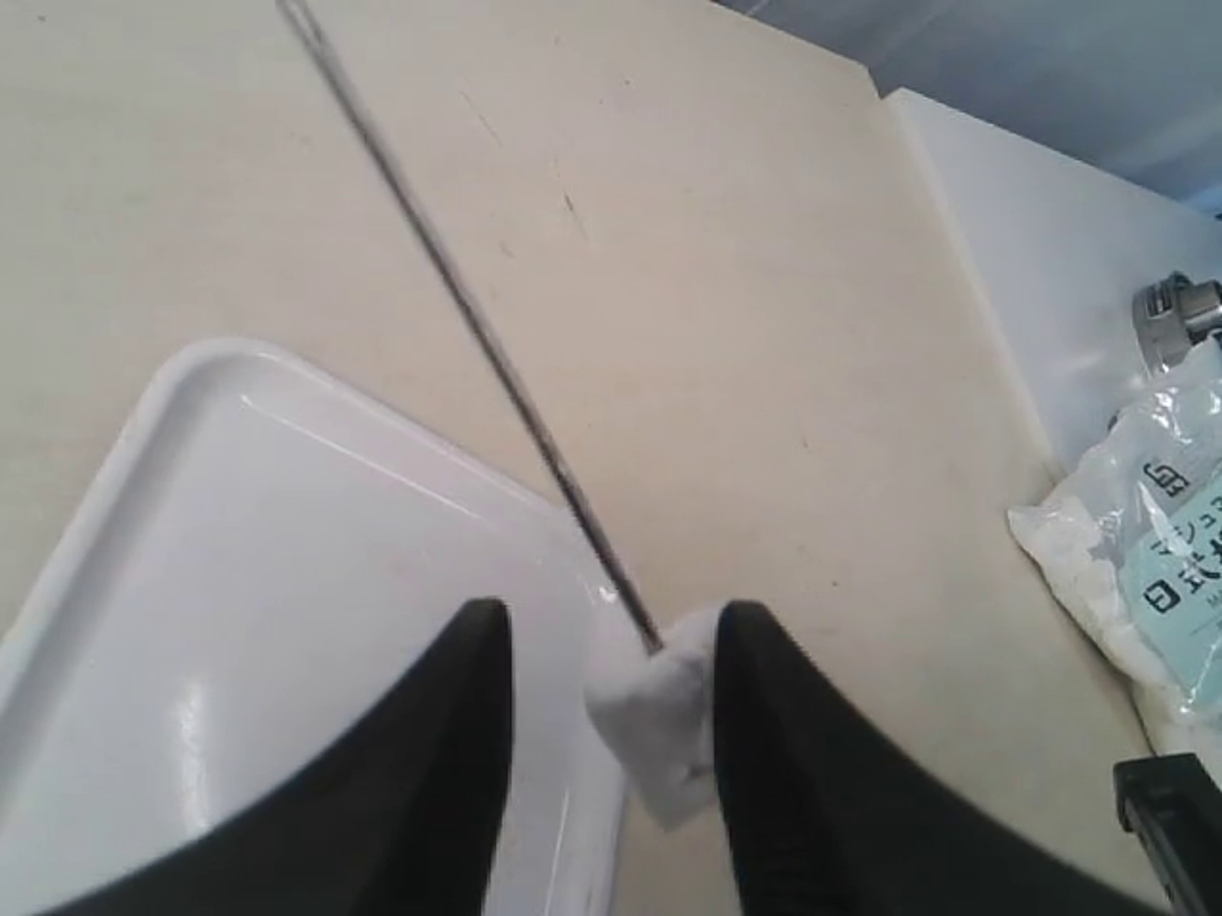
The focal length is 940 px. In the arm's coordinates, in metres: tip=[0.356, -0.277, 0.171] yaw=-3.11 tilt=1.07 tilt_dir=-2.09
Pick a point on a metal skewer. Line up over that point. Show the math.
Metal skewer: pixel (545, 447)
Spot straight below the gripper: (108, 787)
Offset right in the image ≈ 0.135 m
Offset up in the image ≈ 0.139 m
Image right, in the arm's axes = (cos(yaw), sin(yaw)) = (cos(-3.11), sin(-3.11)) = (-1.000, -0.032)
Image up, in the arm's axes = (-sin(yaw), cos(yaw)) = (0.032, -1.000)
Move = offset right × image right + offset up × image up = 0.135 × (-1.000, -0.032) + 0.139 × (0.032, -1.000) = (-0.131, -0.143) m
Goal = tip + move = (0.356, -0.277) + (-0.131, -0.143) = (0.225, -0.420) m
Distance to move = √((-0.131)² + (-0.143)²) = 0.194 m
Already lined up (within 0.02 m)? 0.194 ≥ 0.02, so no
